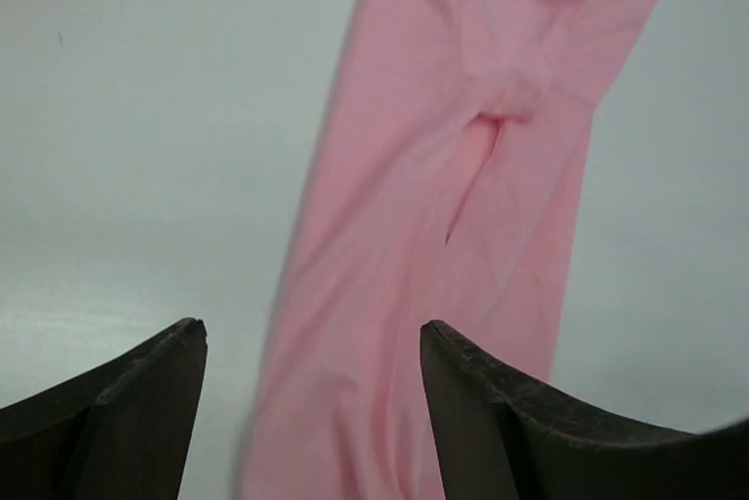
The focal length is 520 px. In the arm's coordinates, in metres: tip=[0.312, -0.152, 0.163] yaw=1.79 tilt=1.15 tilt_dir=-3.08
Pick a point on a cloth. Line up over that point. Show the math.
Cloth: pixel (484, 55)
Where the gripper would land: (234, 362)
Gap right in the image ≈ 0.175 m
Gap up in the image ≈ 0.226 m
Image right, in the arm's axes = (cos(yaw), sin(yaw)) = (cos(1.79), sin(1.79)) = (-0.217, 0.976)
Image up, in the arm's axes = (-sin(yaw), cos(yaw)) = (-0.976, -0.217)
Move = gap right × image right + gap up × image up = 0.175 × (-0.217, 0.976) + 0.226 × (-0.976, -0.217) = (-0.259, 0.122) m
Goal = tip + move = (0.312, -0.152) + (-0.259, 0.122) = (0.053, -0.030) m
Length of the move = √((-0.259)² + 0.122²) = 0.286 m
Already lined up (within 0.02 m)? 0.286 ≥ 0.02, so no
